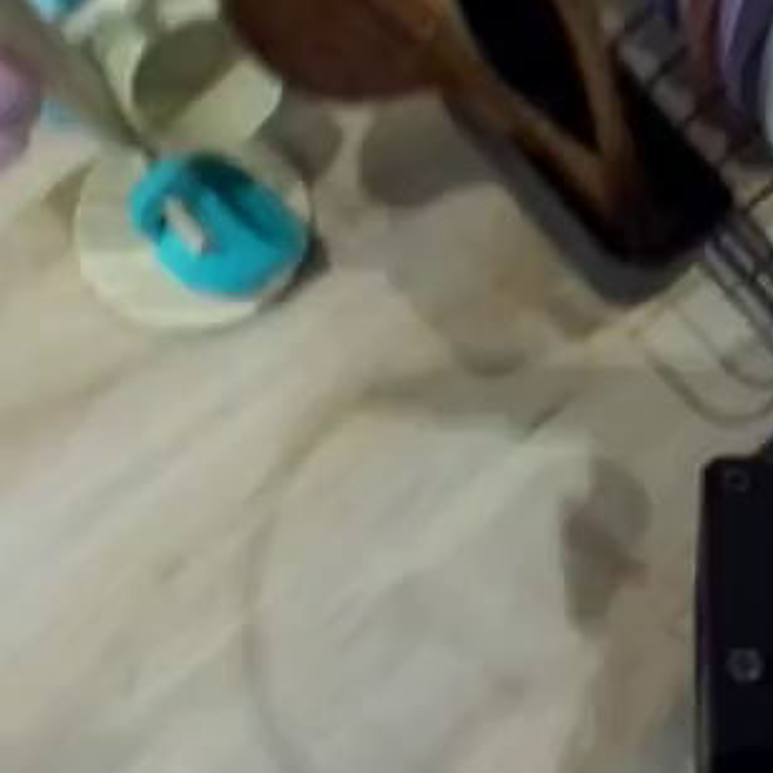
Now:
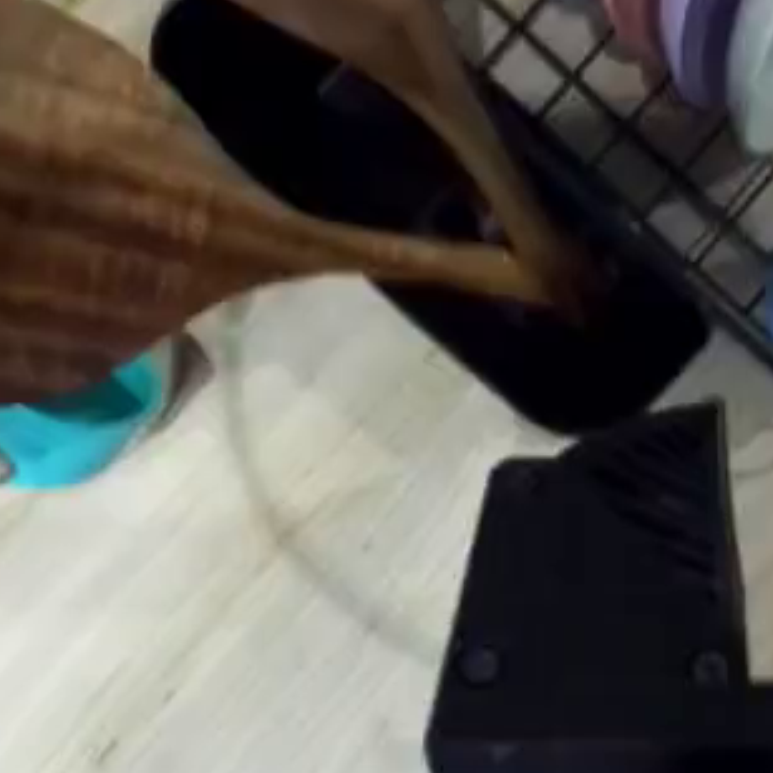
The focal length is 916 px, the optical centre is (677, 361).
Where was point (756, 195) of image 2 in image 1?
[762, 200]
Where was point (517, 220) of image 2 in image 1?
[607, 127]
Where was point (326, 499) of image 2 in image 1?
[397, 382]
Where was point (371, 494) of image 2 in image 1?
[434, 384]
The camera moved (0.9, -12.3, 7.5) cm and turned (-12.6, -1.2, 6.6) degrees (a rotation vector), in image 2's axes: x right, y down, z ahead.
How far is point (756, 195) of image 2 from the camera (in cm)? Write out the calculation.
Same point in image 1: (762, 200)
Lens distortion: small
Corrected for the turn = (762, 200) rotated by (12.6, 1.2, -6.6) degrees = (755, -31)
Disparity in y = -31 - 195 = -226 px
Pixels from centre = -31 - 361 = -392 px
Depth = (focal length · move down - pixels from centre · move ahead) / disparity = (916 · (-12.3) - (-392) · 7.5) / (-226) = (-11266.8 - (-2940)) / (-226) = -8326.8 / (-226) = 36.8 cm
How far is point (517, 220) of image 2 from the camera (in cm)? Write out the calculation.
Same point in image 1: (607, 127)
Lens distortion: small
Corrected for the turn = (607, 127) rotated by (12.6, 1.2, -6.6) degrees = (580, -93)
Disparity in y = -93 - 220 = -313 px
Pixels from centre = -93 - 361 = -454 px
Depth = (focal length · move down - pixels from centre · move ahead) / disparity = (916 · (-12.3) - (-454) · 7.5) / (-313) = (-11266.8 - (-3405)) / (-313) = -7861.8 / (-313) = 25.1 cm
